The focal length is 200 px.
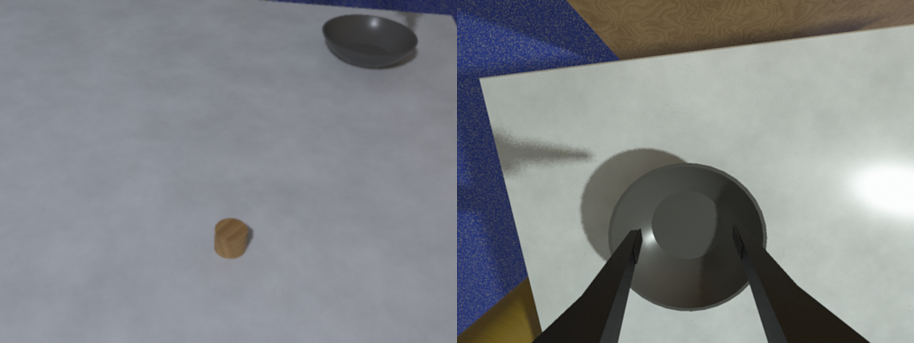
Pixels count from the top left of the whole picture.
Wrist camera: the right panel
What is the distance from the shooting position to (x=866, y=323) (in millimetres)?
216

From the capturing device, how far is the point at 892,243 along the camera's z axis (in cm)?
20.2

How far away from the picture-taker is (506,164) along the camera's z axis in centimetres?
19.9

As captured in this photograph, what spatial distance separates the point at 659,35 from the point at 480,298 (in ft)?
4.494

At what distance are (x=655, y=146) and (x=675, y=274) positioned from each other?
125mm

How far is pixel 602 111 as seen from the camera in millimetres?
189

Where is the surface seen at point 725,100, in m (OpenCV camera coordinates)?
(0.036, -0.064, 0.184)

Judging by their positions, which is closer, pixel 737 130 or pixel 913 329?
pixel 737 130

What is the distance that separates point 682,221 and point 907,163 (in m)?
0.216

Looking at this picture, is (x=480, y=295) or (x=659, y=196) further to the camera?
(x=480, y=295)

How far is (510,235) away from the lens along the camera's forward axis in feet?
2.963

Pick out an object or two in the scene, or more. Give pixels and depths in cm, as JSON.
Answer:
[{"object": "bowl", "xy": [687, 235], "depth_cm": 20.1}]

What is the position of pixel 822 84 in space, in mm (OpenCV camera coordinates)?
(121, -76, 180)

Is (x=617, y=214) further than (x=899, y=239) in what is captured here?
No

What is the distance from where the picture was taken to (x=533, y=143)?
0.640ft

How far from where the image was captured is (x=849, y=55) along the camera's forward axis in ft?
0.577

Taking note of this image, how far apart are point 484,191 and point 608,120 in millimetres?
1052

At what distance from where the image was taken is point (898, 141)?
186mm
